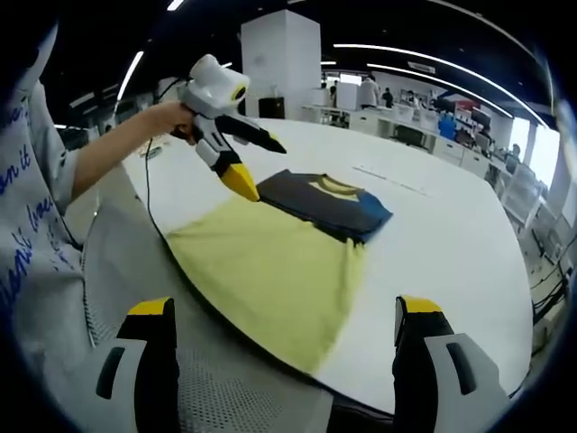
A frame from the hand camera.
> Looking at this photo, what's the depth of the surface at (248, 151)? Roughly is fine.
The camera is 30 inches from the surface at (248, 151).
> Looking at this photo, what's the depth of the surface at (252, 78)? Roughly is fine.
The camera is 105 inches from the surface at (252, 78).
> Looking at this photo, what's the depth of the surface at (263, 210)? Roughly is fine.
The camera is 17 inches from the surface at (263, 210).
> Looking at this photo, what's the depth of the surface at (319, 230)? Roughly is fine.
The camera is 15 inches from the surface at (319, 230).
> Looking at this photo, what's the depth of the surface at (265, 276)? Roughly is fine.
The camera is 11 inches from the surface at (265, 276).
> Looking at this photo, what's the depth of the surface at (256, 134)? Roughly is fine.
The camera is 12 inches from the surface at (256, 134).
